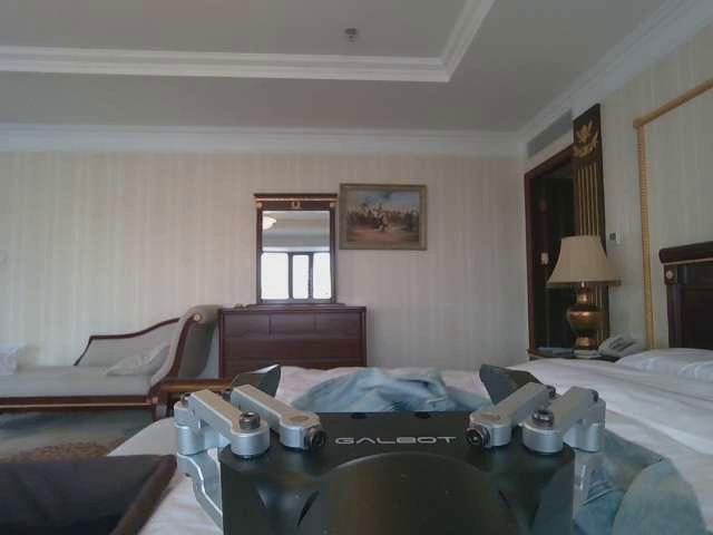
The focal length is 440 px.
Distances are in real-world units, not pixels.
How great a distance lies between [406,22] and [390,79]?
0.477 meters

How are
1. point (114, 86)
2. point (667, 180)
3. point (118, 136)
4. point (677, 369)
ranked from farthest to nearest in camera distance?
point (118, 136) → point (114, 86) → point (667, 180) → point (677, 369)

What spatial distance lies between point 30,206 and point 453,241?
12.314 ft

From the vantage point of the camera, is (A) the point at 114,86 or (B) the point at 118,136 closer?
(A) the point at 114,86

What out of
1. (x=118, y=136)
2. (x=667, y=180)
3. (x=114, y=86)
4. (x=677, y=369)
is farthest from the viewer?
(x=118, y=136)

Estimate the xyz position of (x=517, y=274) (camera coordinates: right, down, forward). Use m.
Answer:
(1.495, 0.021, 4.115)

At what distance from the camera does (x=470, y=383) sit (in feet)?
5.604

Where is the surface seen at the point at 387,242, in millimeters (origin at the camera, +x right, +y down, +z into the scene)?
(266, -276, 4033)

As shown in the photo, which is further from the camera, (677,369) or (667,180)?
(667,180)

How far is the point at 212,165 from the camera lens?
3938mm

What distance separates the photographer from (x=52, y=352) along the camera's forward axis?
3719 mm

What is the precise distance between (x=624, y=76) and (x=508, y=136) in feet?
4.711

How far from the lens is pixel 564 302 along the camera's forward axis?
3949 millimetres

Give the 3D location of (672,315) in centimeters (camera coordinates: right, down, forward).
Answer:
(165.0, 22.9, 228.7)

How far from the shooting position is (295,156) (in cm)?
400.8

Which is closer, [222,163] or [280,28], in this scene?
[280,28]

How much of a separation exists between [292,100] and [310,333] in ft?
5.975

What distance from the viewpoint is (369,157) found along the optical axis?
406.7 centimetres

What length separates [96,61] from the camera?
9.515ft

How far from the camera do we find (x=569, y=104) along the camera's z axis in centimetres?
334.8

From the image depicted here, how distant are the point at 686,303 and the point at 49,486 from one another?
267.1cm

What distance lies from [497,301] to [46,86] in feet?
13.040

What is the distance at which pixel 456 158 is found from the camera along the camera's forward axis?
4138 millimetres
